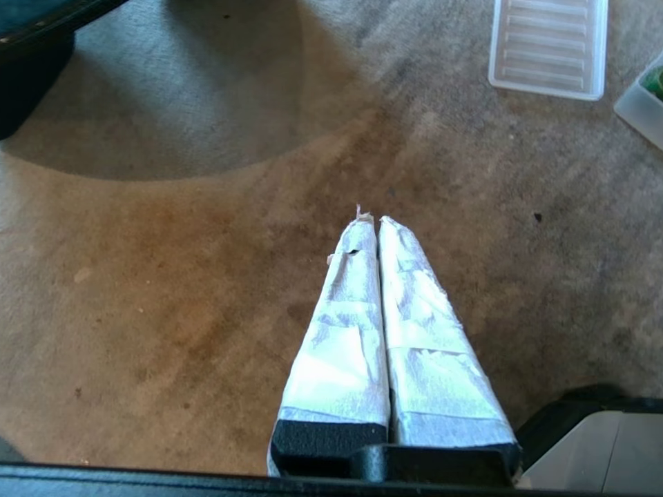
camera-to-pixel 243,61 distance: 762 millimeters
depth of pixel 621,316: 668 millimeters
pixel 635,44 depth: 755 millimeters
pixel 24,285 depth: 699 millimeters
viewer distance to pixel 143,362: 670 millimeters
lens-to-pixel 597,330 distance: 665 millimeters
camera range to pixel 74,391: 665 millimeters
